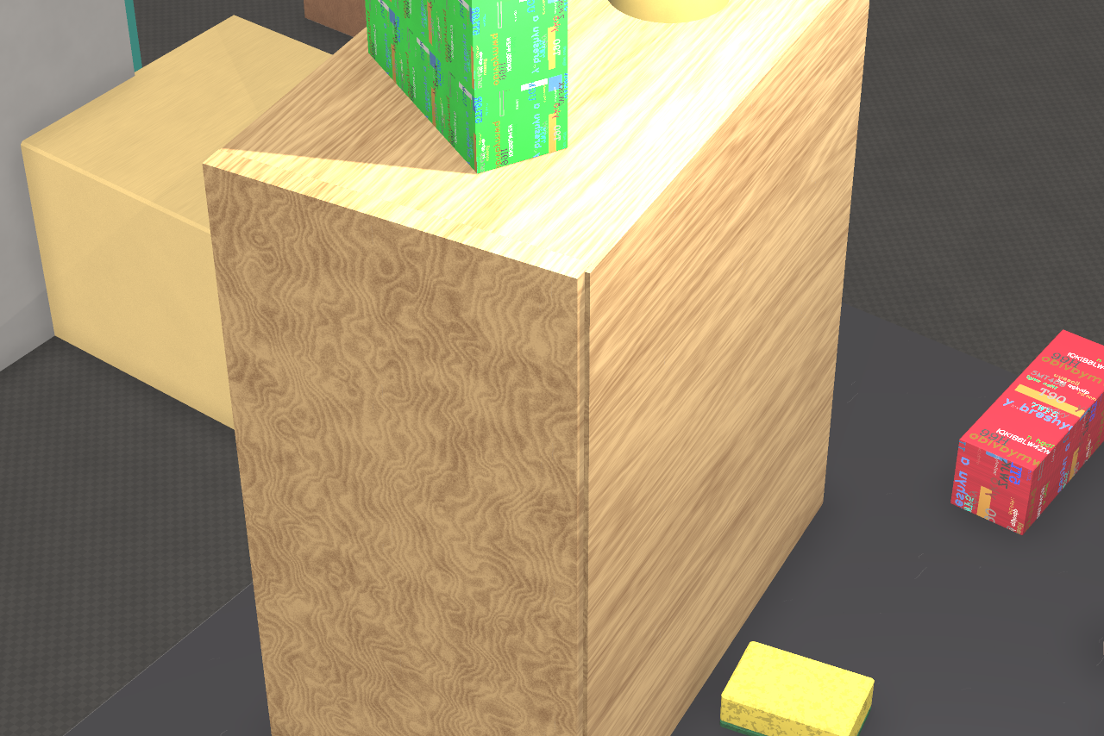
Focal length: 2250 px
**Could you estimate how much farther the spot at pixel (20, 520) is from the camera than the spot at pixel (615, 653)?**
~1.28 metres

**How far back from the lens is the box at (1033, 435)?**
~1.90 metres

**is the sponge at (793, 696) closer than 4 metres to the camera
(yes/no)**
yes

**Tell me the distance from the camera to the spot at pixel (79, 733).**
~1.74 metres

**Checking: how far is the spot at pixel (696, 341) from my camera right now?**
~1.52 metres

**Estimate how far from the lens the spot at pixel (282, 519) is.**
~1.57 metres

